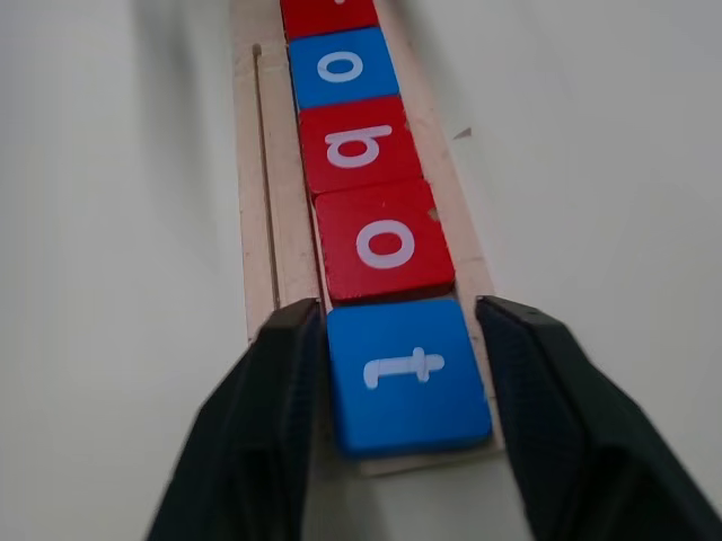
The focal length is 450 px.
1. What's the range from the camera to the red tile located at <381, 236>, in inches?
about 4.2 inches
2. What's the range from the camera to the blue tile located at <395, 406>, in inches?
about 3.6 inches
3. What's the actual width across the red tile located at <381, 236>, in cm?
about 2.9 centimetres
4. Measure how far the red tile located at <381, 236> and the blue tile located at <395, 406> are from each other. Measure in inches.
about 1.5 inches
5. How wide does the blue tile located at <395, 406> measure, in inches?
about 1.2 inches
